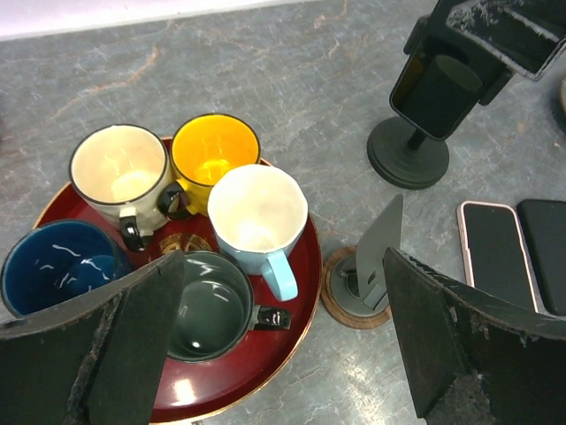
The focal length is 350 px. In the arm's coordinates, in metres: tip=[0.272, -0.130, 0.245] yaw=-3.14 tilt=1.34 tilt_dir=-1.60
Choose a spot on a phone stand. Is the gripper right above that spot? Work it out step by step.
Phone stand: pixel (409, 155)
Going straight down, the gripper lands at: (267, 318)
Error right in the image ~ 0.181 m
Error up in the image ~ 0.218 m
Image right, in the arm's axes = (cos(yaw), sin(yaw)) = (cos(-3.14), sin(-3.14)) = (-1.000, -0.002)
Image up, in the arm's axes = (-sin(yaw), cos(yaw)) = (0.002, -1.000)
Move = error right * image right + error up * image up = 0.181 * (-1.000, -0.002) + 0.218 * (0.002, -1.000) = (-0.181, -0.218) m
Goal = tip + move = (0.272, -0.130) + (-0.181, -0.218) = (0.091, -0.348) m
Length of the move = sqrt((-0.181)**2 + (-0.218)**2) = 0.283 m
Lined up (within 0.02 m)? 0.283 >= 0.02, so no
